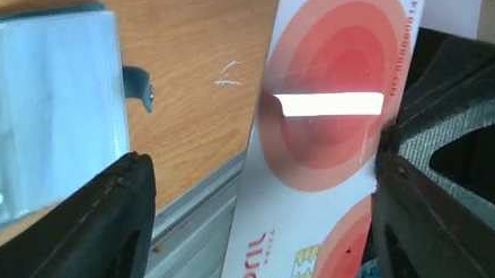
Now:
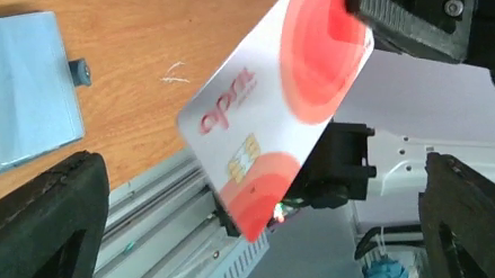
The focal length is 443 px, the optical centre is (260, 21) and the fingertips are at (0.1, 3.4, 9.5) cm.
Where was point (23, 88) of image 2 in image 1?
[64, 110]
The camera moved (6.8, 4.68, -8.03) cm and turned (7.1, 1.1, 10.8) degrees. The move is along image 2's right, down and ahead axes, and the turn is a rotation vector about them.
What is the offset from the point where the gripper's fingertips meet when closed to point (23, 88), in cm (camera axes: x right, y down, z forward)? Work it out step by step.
In image 1: (64, 110)
Lens distortion: small
With the camera's turn undone = (64, 110) rotated by (-7.1, -1.1, -10.8) degrees = (72, 208)
Disparity in y = 208 - 88 = 120 px
Pixels from centre = 208 - 21 = 187 px
Depth = (focal length * move down - pixels from centre * move ahead) / disparity = (443 * 4.68 - 187 * (-8.03)) / 120 = (2073.24 - (-1501.61)) / 120 = 3574.85 / 120 = 29.8 cm
Right of the camera ~ -16.1 cm
Down from the camera ~ 4.6 cm
From the fingertips = (right, down, depth) - fingertips = (-16.1, 4.6, 29.8) - (0.1, 3.4, 9.5) = (-16.2, 1.2, 20.3) cm
Between the fingers? no
